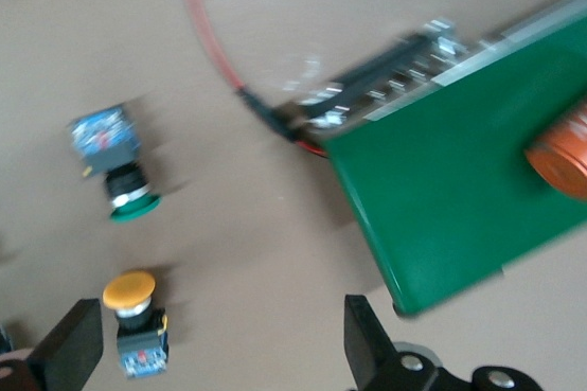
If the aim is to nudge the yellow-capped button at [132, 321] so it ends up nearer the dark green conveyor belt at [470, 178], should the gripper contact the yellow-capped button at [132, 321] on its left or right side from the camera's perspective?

left

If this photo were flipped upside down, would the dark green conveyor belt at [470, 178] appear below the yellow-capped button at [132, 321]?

yes

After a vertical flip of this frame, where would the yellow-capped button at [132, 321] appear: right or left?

left

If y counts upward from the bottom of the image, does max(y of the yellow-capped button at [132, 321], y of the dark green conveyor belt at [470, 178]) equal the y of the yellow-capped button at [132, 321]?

no

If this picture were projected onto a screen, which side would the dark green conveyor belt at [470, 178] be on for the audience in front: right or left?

right

